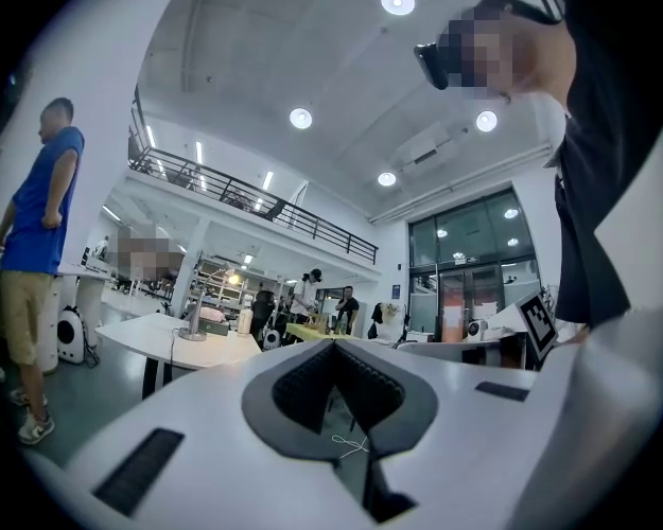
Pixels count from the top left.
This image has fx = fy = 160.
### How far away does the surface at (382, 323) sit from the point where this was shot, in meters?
Somewhere near 4.582 meters.

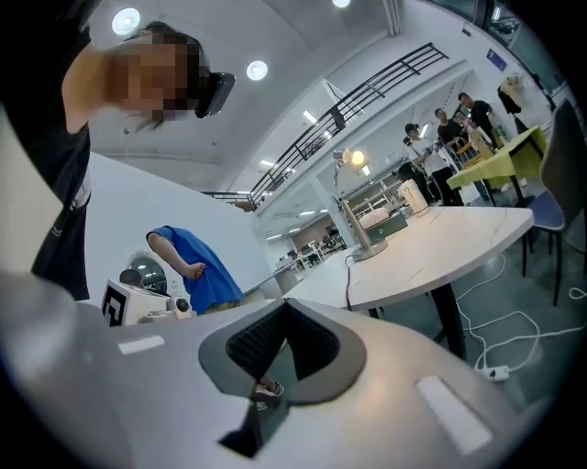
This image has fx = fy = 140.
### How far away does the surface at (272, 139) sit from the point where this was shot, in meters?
Somewhere near 5.235 meters.

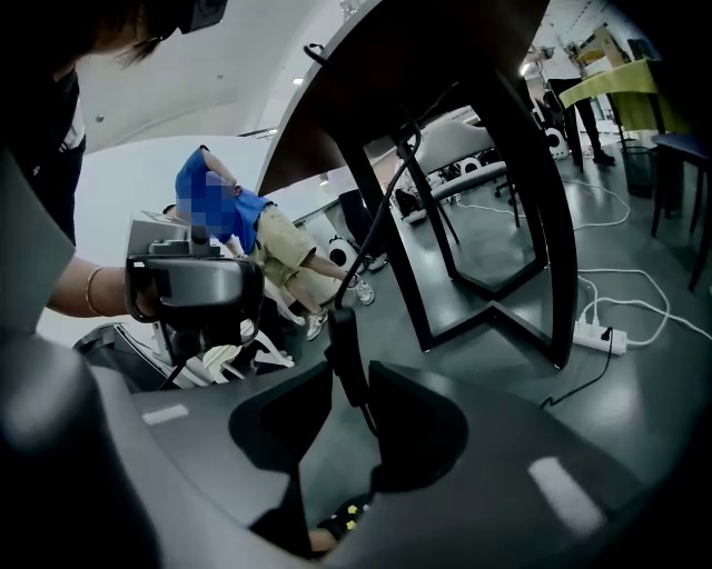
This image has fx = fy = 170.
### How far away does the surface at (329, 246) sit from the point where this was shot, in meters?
Somewhere near 1.661 meters.

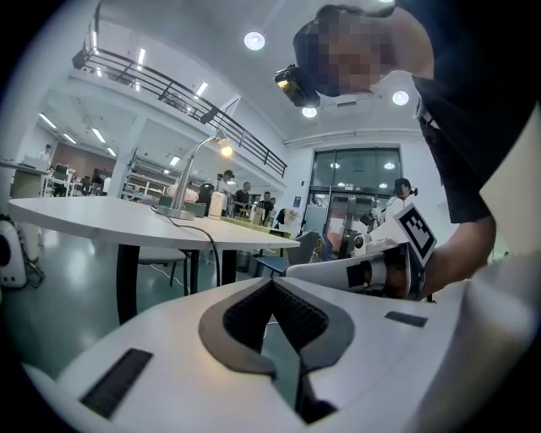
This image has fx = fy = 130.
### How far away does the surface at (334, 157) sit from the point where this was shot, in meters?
Somewhere near 4.744 meters.

